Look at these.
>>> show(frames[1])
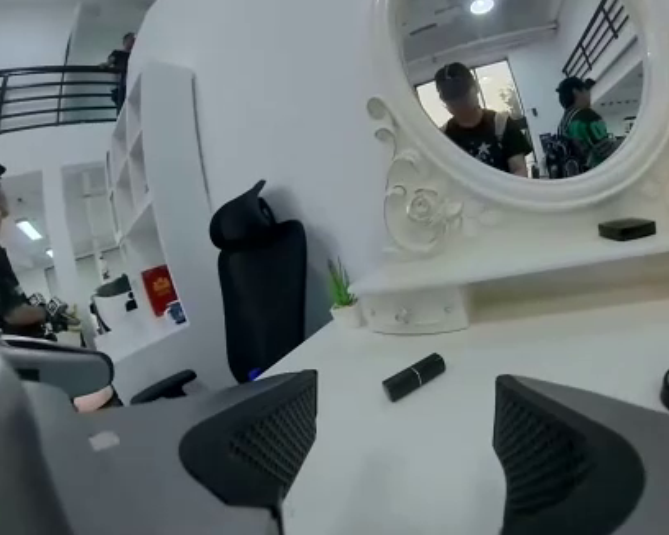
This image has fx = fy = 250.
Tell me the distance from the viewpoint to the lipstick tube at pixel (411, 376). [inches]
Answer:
9.7
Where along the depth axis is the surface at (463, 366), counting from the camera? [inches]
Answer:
9.8
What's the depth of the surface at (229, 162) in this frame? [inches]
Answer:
36.4
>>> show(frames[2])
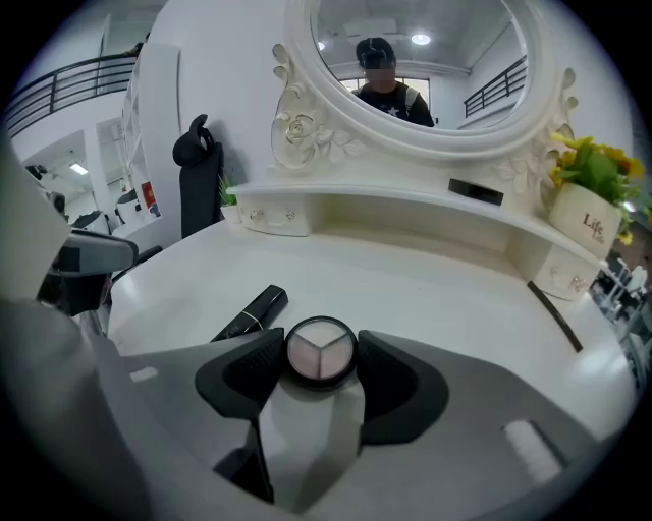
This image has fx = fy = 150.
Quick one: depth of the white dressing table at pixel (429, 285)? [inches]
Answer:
6.1
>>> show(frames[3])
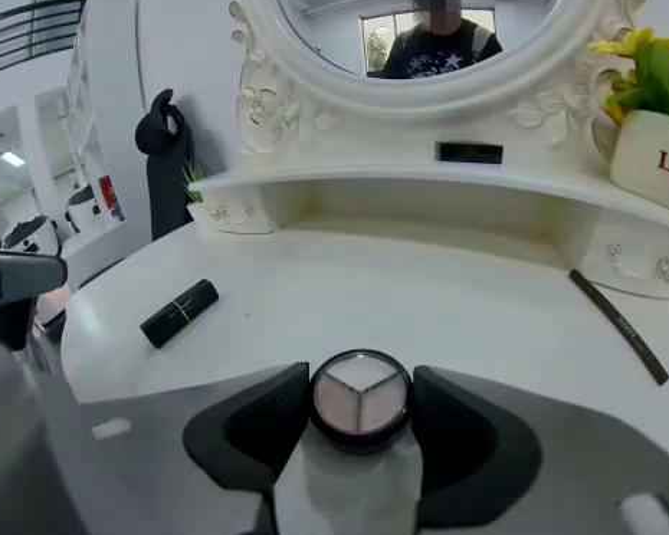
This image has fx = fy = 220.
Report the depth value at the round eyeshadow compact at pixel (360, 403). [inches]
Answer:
3.5
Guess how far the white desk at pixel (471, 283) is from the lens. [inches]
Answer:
6.5
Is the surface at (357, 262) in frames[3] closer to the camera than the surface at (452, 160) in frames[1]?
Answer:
yes
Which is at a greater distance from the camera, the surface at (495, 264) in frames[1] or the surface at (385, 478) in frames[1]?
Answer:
surface at (495, 264) in frames[1]
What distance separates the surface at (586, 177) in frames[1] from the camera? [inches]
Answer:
9.0
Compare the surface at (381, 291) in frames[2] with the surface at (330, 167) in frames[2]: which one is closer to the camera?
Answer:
surface at (381, 291) in frames[2]
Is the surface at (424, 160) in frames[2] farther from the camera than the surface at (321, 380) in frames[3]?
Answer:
yes
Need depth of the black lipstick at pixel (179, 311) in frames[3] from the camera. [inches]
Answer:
6.7
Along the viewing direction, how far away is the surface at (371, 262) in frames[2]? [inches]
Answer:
7.8
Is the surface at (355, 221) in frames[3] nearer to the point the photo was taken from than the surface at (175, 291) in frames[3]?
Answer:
no
